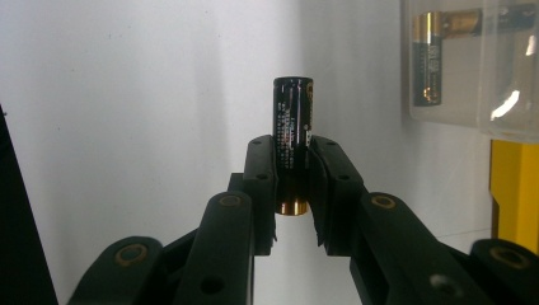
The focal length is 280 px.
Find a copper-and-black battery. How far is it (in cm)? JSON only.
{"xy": [293, 88], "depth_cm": 9.4}
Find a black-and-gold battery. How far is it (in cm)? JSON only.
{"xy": [427, 22], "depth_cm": 14.4}
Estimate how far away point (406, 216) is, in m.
0.067
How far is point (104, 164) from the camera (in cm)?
17.8
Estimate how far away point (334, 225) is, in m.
0.079
